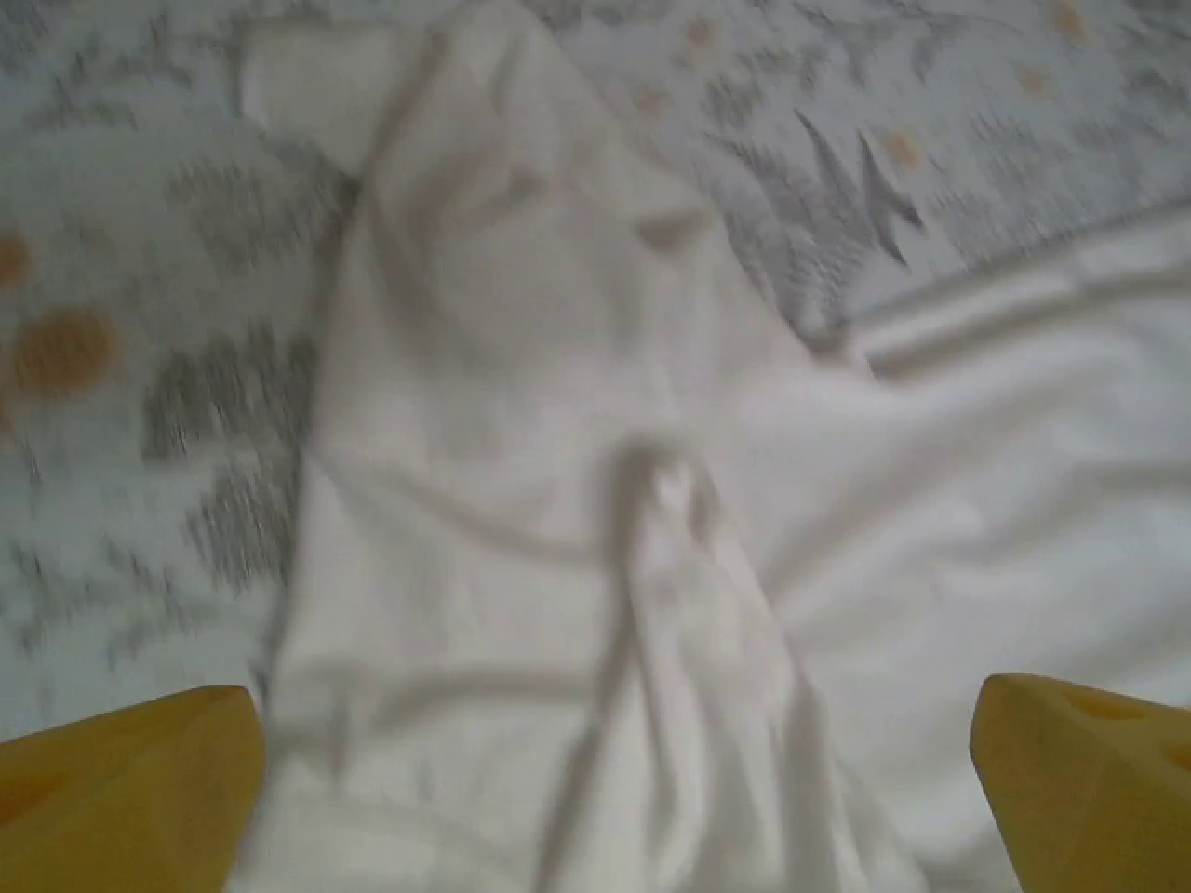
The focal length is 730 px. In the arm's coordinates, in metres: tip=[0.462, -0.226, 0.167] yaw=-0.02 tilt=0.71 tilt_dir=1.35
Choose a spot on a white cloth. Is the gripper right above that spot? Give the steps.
White cloth: at (544, 689)
Spot straight below the gripper: (535, 663)
Error right in the picture: about 0.002 m
Error up in the picture: about -0.008 m
Picture right, in the arm's axes = (cos(yaw), sin(yaw)) = (cos(-0.02), sin(-0.02)) = (1.000, -0.020)
Picture up, in the arm's axes = (-sin(yaw), cos(yaw)) = (0.020, 1.000)
Move = error right * picture right + error up * picture up = 0.002 * (1.000, -0.020) + (-0.008) * (0.020, 1.000) = (0.002, -0.008) m
Target = tip + move = (0.462, -0.226) + (0.002, -0.008) = (0.464, -0.234) m
Length of the move = sqrt(0.002^2 + (-0.008)^2) = 0.008 m
Lined up (within 0.02 m)? 0.008 < 0.02, so yes
